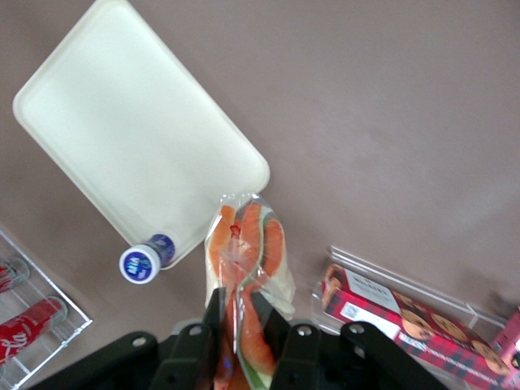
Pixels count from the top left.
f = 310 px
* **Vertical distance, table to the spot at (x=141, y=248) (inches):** 3
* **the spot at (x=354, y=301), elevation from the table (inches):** 4
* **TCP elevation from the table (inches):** 14
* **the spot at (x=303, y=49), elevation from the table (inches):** 0
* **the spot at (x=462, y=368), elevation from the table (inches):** 5
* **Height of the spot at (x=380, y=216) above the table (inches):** 0
